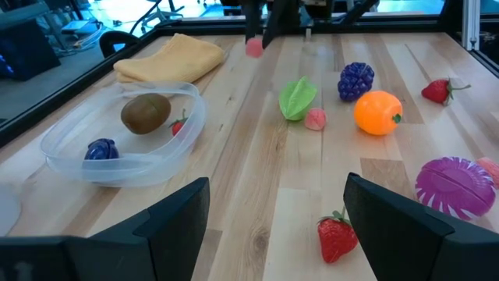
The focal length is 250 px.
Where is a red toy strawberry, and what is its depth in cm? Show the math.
Pixel: (337, 233)
Edge pixels: (327, 216), (342, 254)
Size in the image = √((342 - 327)² + (254 - 216)²) = 41 px
Physical size ≈ 3.1 cm
Depth = focal length · physical size / size in the image = 250 · 3.1 / 41 = 18.9 cm
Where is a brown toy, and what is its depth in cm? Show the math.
Pixel: (146, 112)
Edge pixels: (125, 125), (168, 99)
Size in the image = √((168 - 125)² + (125 - 99)²) = 50 px
Physical size ≈ 6.4 cm
Depth = focal length · physical size / size in the image = 250 · 6.4 / 50 = 32.0 cm
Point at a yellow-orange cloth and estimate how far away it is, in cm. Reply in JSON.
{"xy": [188, 57], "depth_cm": 49.5}
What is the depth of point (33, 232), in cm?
24.7
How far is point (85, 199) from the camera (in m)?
0.27
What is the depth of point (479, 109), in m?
0.34
